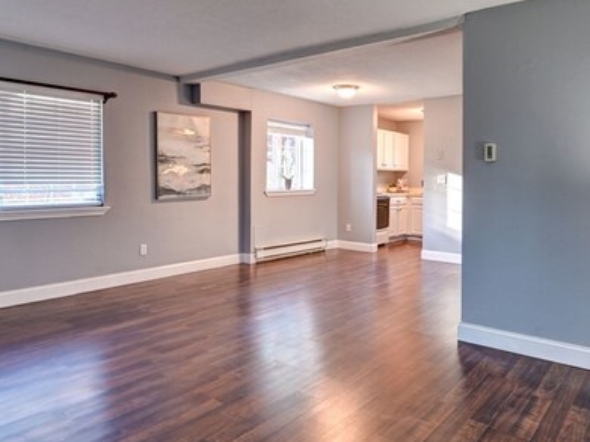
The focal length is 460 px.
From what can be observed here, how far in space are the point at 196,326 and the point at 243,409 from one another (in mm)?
1529

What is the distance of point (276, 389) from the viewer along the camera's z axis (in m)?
2.83

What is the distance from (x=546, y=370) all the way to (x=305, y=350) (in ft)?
5.44

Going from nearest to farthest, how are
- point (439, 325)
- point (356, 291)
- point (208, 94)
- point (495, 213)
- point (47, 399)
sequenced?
1. point (47, 399)
2. point (495, 213)
3. point (439, 325)
4. point (356, 291)
5. point (208, 94)

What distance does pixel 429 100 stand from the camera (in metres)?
6.94

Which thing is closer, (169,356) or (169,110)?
(169,356)

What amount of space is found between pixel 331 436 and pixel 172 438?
770 millimetres

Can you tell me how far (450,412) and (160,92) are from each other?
4929mm

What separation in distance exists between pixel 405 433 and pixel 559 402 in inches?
39.1

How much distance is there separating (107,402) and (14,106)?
11.0 ft

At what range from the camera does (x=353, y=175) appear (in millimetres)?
7957

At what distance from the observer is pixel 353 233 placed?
805 cm

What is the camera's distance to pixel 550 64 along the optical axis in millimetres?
2974

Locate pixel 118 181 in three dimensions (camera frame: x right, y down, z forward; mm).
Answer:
(-2038, -474, 5493)

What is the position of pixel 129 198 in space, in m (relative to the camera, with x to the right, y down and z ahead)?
(-1.95, -0.29, 5.61)

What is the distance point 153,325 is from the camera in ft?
13.5

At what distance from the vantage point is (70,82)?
4979 millimetres

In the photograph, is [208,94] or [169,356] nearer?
[169,356]

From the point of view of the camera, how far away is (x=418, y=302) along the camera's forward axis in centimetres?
468

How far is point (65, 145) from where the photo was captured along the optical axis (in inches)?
199

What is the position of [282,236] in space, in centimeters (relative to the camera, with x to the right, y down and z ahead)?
(-17, 22, 730)

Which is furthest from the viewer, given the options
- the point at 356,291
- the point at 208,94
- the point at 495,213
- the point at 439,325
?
the point at 208,94

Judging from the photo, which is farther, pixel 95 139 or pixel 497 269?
pixel 95 139
